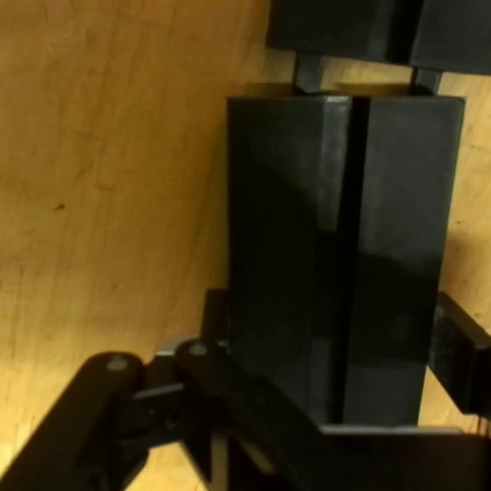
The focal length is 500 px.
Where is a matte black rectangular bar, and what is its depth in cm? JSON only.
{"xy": [412, 142], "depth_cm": 12.9}
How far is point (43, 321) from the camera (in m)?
0.171
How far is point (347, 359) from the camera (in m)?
0.149
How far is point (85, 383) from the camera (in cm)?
10.6
